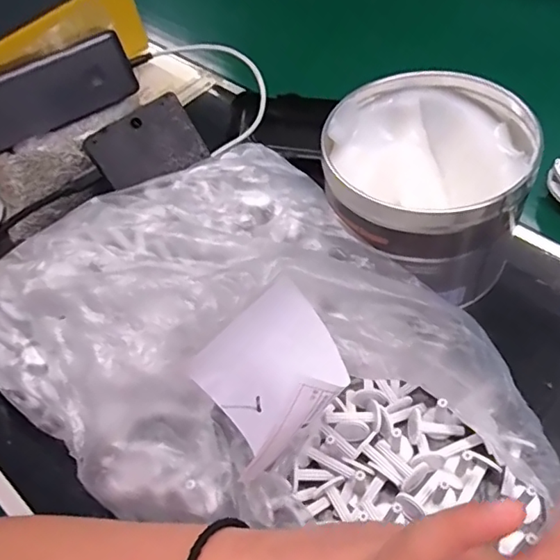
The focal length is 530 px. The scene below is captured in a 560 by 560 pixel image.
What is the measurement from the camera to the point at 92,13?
482 mm

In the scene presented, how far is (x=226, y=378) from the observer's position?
0.284 metres

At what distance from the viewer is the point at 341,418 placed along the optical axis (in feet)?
0.994

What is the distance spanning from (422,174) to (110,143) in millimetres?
224

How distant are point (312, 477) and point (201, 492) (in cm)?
6.4

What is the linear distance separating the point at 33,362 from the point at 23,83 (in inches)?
8.70

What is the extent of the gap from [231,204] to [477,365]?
7.33 inches

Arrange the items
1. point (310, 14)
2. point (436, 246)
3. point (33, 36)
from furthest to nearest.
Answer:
1. point (310, 14)
2. point (33, 36)
3. point (436, 246)

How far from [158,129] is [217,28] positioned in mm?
916

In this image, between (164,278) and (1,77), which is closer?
(164,278)

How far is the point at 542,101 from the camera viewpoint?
77.5cm

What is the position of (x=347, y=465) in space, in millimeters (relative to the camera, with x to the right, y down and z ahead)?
(39, 106, 288)

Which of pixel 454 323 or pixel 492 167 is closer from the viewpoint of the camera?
pixel 454 323

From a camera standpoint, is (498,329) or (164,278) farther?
(498,329)

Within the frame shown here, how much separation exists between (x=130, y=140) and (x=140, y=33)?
7.35 inches

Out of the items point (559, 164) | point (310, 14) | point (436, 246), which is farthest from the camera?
point (310, 14)

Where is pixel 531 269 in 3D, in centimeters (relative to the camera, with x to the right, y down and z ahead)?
(18.0, -0.6, 36.5)

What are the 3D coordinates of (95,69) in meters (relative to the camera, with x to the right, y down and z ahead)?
(-0.144, -0.164, 0.436)

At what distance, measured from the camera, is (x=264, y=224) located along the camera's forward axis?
1.150ft

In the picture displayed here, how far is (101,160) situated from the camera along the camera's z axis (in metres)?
0.397

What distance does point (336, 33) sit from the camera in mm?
1204

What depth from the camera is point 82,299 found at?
0.990ft

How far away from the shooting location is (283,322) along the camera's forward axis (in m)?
0.278
